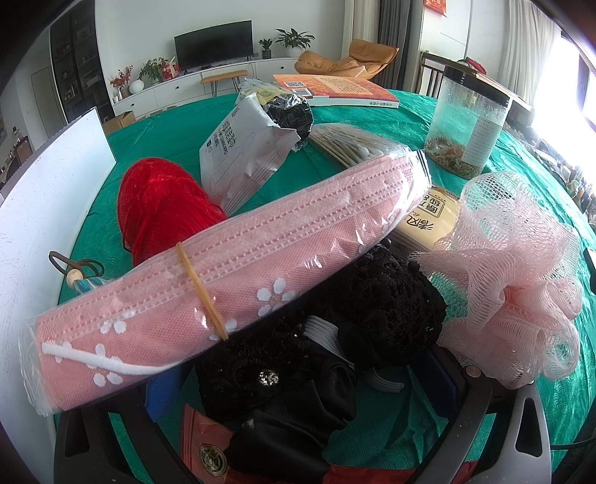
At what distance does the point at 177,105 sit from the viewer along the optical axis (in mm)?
1901

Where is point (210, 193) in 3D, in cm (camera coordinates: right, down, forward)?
(-6.4, -4.4, 14.8)

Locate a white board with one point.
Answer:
[48, 208]

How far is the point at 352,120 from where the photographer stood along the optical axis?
0.273 m

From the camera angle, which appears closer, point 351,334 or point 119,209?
point 351,334

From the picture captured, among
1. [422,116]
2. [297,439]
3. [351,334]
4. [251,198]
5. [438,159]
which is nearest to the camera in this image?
[297,439]

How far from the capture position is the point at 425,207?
0.131 meters

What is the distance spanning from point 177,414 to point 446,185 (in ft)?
0.918

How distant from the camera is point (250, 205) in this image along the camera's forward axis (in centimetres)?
16.7

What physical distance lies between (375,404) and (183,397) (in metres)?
0.095

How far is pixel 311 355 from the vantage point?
0.227 feet

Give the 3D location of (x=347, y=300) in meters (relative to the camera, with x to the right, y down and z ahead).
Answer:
(0.016, 0.015, 0.077)

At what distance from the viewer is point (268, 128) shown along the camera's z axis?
12.2 centimetres

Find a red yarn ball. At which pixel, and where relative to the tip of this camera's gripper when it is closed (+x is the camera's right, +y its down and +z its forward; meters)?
(160, 201), offset (-0.067, -0.061, -0.038)

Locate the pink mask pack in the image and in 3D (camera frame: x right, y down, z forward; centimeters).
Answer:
(208, 275), at (-2.5, 0.5, 5.8)

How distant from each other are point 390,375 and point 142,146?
400 mm

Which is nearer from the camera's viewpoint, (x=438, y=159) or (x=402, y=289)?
(x=402, y=289)

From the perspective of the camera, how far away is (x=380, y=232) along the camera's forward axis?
0.081 metres

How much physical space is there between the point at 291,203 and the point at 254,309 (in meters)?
0.034

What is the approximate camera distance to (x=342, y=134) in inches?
7.35
